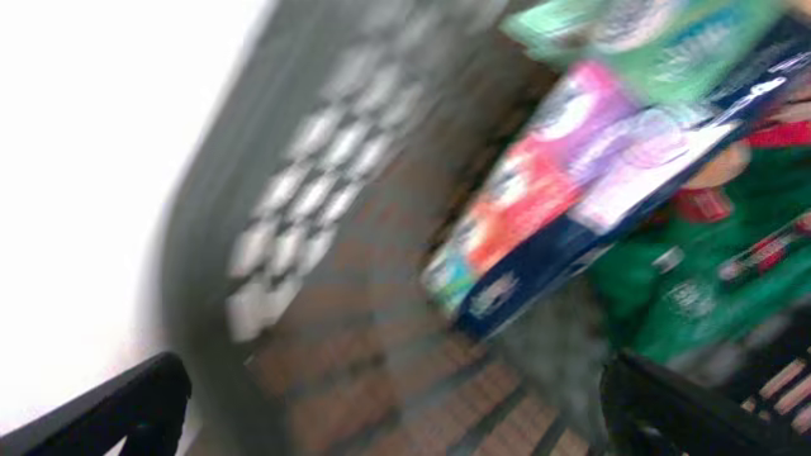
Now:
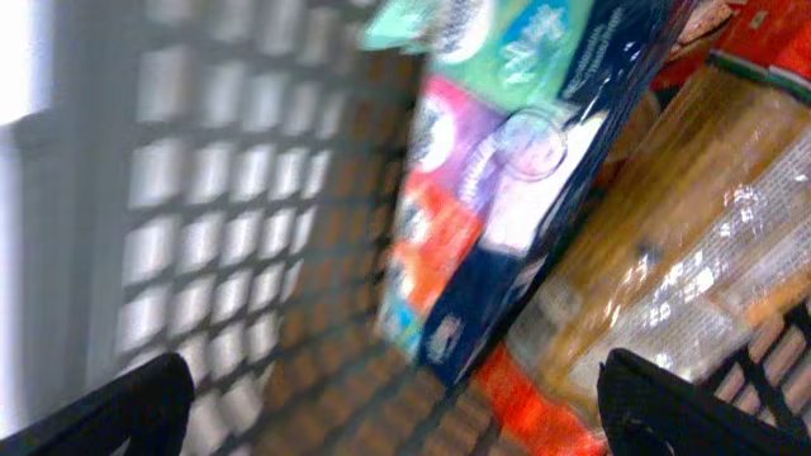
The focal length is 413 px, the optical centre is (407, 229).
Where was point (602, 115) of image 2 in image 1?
[734, 124]
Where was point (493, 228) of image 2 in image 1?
[587, 203]
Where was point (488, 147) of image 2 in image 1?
[614, 131]
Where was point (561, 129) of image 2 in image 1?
[689, 129]
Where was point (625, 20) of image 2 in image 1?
[780, 53]
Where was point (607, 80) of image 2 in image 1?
[745, 98]
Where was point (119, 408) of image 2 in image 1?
on the gripper
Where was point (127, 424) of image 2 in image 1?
on the gripper
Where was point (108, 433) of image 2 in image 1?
on the gripper
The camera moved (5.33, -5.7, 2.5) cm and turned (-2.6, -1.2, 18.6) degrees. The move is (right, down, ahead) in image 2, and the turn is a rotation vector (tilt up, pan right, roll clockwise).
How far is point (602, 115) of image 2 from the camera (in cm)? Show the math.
In image 1: (734, 124)
Lens distortion: small
Without the rotation = (734, 124) rotated by (2.6, 1.2, -18.6) degrees = (699, -2)
Disparity in y = -2 − 115 = -117 px
Pixels from centre = -2 − 229 = -231 px
Depth = (focal length × move down − pixels from centre × move ahead) / disparity = (413 × (-5.7) − (-231) × 2.5) / (-117) = (-2354.1 − (-577.5)) / (-117) = -1776.6 / (-117) = 15.2 cm
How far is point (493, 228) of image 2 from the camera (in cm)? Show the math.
In image 1: (587, 203)
Lens distortion: small
Without the rotation = (587, 203) rotated by (2.6, 1.2, -18.6) degrees = (577, 126)
Disparity in y = 126 − 228 = -102 px
Pixels from centre = 126 − 229 = -103 px
Depth = (focal length × move down − pixels from centre × move ahead) / disparity = (413 × (-5.7) − (-103) × 2.5) / (-102) = (-2354.1 − (-257.5)) / (-102) = -2096.6 / (-102) = 20.6 cm
